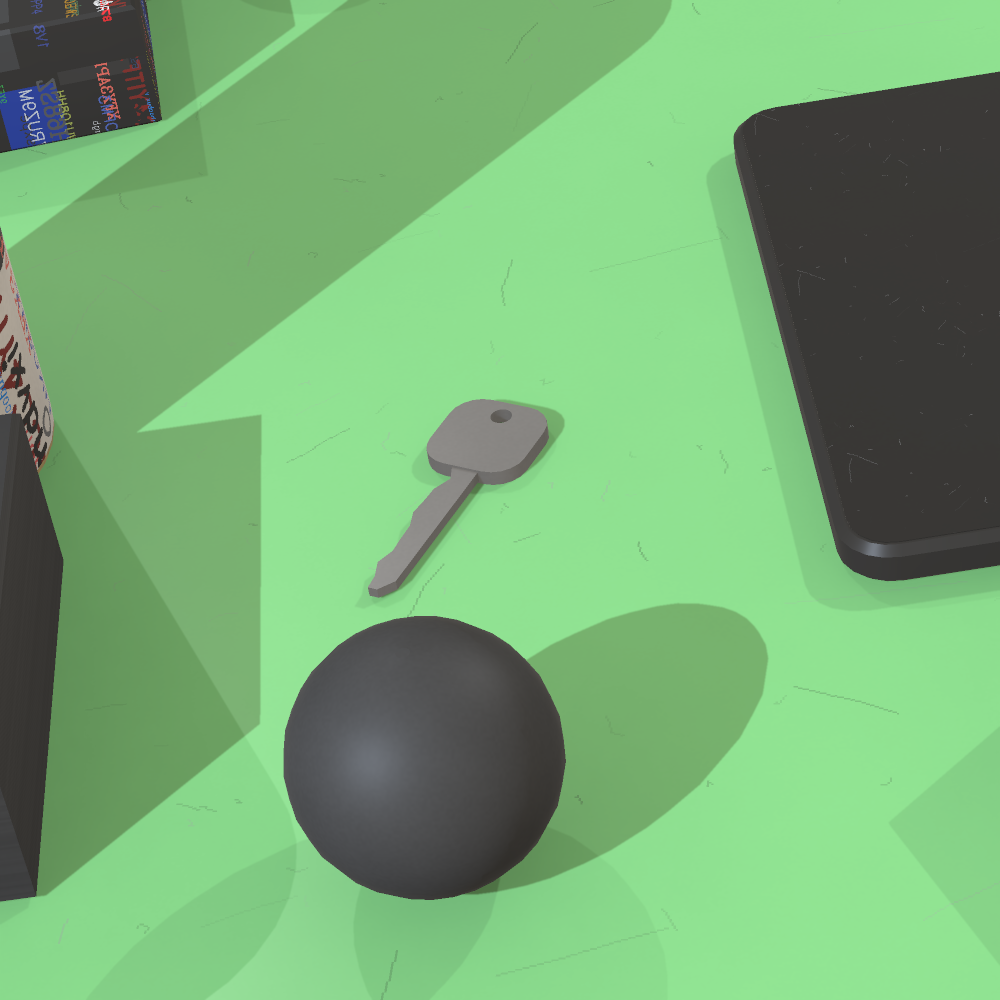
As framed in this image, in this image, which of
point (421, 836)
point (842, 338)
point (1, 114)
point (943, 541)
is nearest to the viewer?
point (421, 836)

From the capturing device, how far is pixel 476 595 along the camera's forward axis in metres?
0.53

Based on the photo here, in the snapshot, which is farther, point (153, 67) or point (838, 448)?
point (153, 67)

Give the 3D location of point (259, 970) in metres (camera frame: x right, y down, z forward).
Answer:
(-0.036, 0.071, 0.470)

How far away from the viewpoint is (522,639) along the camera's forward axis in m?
0.52

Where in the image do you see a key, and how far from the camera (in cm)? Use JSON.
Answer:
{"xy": [468, 463], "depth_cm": 55.4}

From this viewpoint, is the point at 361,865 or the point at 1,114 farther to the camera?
the point at 1,114

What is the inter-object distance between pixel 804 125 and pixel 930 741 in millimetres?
170

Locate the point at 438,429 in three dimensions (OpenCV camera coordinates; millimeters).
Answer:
(-11, -13, 563)

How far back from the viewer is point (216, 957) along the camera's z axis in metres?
0.47

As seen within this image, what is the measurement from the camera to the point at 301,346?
1.950 feet

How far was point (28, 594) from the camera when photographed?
20.28 inches

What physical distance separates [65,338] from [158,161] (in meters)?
0.06

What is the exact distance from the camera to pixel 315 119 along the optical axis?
65.8 cm

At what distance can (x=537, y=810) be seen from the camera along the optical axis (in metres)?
0.46

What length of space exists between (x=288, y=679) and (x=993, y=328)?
0.14 m

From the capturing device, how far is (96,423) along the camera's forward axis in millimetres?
584

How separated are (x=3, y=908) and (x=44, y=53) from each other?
0.748ft
